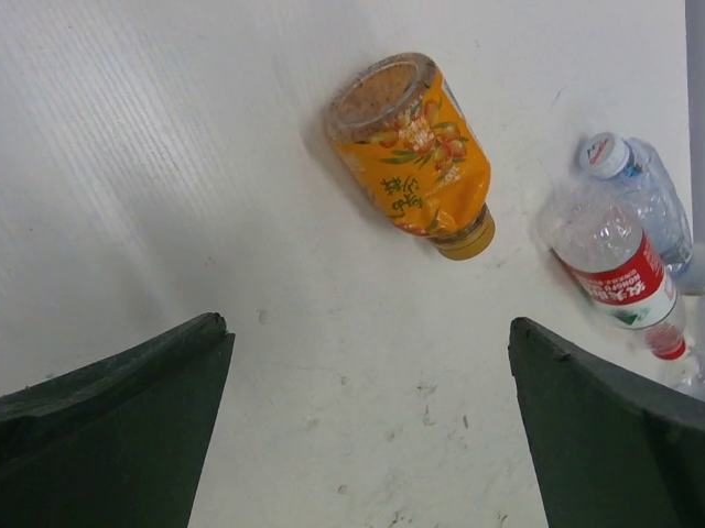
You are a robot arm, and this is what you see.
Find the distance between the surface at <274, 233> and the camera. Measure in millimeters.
Around 257 millimeters

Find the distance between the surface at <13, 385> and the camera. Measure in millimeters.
Around 211 millimeters

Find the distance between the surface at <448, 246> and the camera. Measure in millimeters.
Around 282 millimeters

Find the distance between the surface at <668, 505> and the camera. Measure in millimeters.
Around 62 millimeters

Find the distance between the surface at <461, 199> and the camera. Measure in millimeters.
Around 257 millimeters

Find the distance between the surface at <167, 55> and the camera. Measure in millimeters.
Around 217 millimeters

